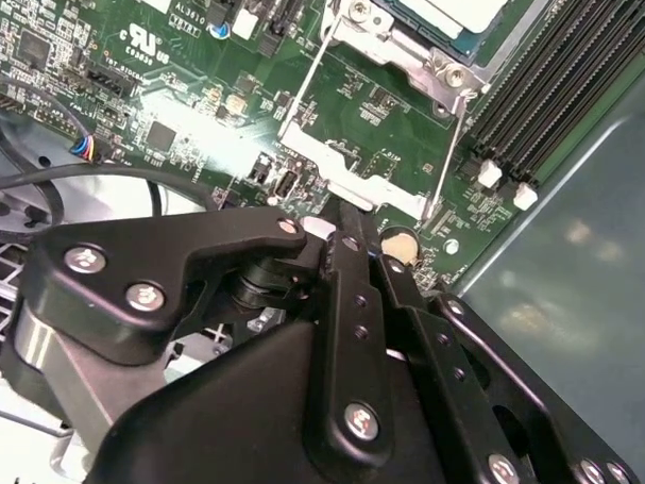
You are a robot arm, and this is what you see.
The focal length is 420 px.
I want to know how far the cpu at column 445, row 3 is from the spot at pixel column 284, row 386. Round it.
15 centimeters.

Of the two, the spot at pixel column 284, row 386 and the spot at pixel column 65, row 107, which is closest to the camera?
The spot at pixel column 284, row 386.

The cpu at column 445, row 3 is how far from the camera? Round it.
16 centimeters.

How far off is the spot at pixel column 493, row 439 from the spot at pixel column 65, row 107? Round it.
19 centimeters.

